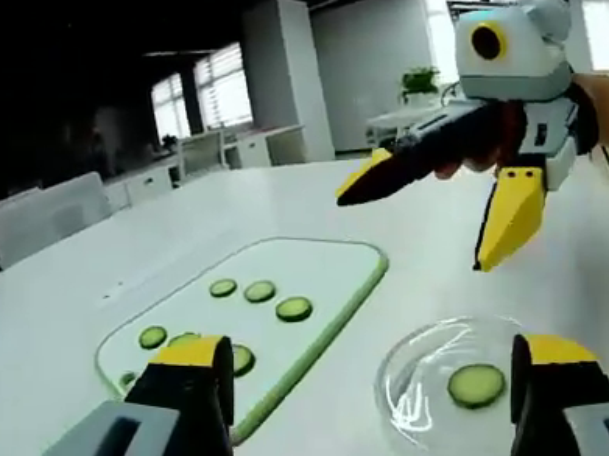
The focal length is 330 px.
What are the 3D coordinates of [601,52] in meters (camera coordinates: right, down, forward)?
(3.798, -2.194, 2.480)

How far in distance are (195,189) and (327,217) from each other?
664mm

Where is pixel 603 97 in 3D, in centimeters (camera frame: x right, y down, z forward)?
(22.7, -9.4, 15.9)

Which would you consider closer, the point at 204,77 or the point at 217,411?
the point at 217,411

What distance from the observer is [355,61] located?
453.4cm

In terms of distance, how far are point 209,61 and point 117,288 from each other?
5.434 metres

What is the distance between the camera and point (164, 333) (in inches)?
10.85

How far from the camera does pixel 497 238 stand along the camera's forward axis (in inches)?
4.58

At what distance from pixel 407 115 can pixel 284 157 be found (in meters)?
2.517

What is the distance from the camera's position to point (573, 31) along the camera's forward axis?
262.8 centimetres

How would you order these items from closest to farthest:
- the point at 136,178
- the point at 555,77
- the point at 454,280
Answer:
the point at 555,77
the point at 454,280
the point at 136,178

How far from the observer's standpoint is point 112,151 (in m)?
3.687

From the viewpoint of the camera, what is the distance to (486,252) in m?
0.117

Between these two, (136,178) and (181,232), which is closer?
(181,232)

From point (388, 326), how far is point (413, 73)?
9.320 feet

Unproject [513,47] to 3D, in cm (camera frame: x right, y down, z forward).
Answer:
(12.4, -10.9, 14.8)

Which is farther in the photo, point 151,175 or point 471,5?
point 151,175

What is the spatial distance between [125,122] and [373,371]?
15.133 feet

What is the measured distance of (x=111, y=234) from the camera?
0.710 metres

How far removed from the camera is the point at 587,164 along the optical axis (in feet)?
1.334

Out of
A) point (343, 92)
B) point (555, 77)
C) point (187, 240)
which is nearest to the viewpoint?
point (555, 77)

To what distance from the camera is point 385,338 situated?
0.225 m

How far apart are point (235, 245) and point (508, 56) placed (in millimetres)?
411
